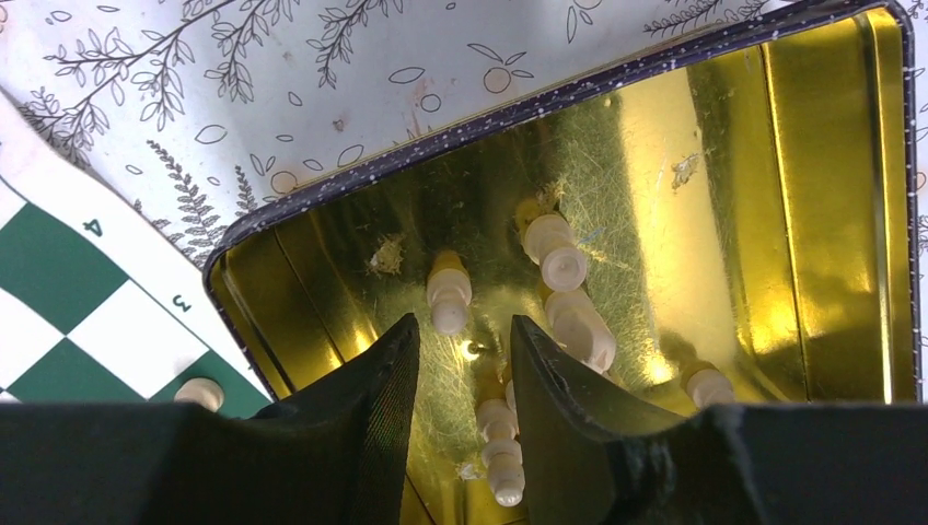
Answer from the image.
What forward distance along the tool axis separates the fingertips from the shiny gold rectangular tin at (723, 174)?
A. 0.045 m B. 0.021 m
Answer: A. 0.045 m
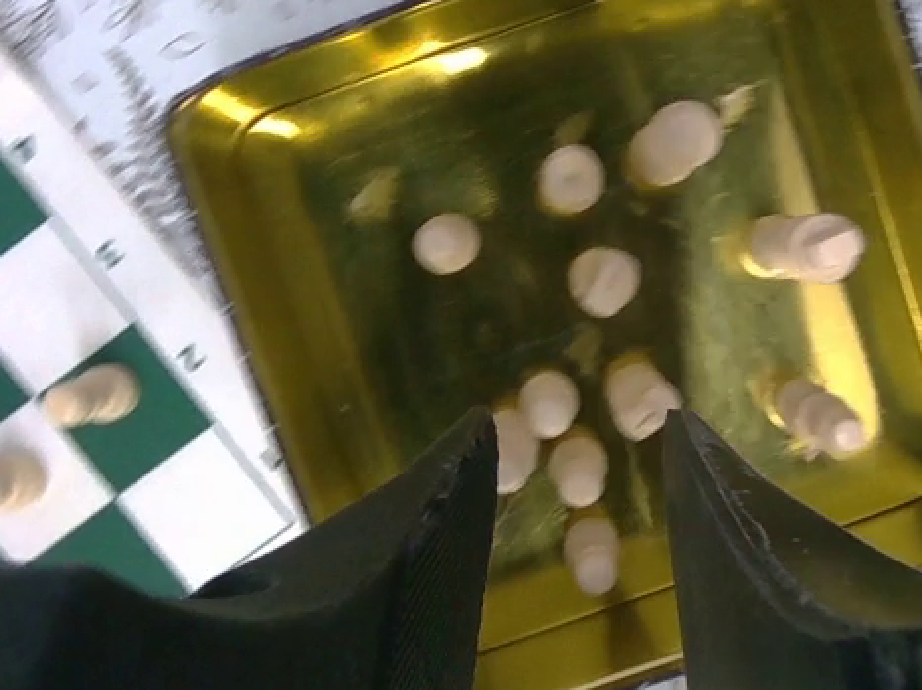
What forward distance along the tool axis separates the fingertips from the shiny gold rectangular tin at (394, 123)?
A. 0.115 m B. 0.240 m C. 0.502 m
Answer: A. 0.115 m
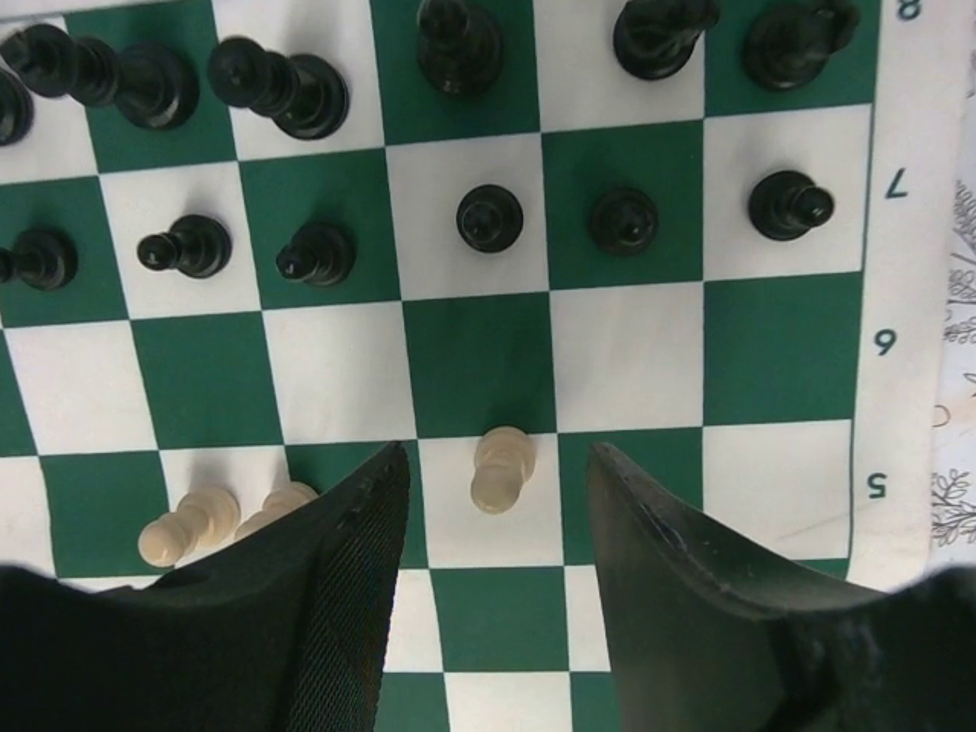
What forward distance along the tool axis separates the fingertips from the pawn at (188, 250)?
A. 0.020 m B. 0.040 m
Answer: B. 0.040 m
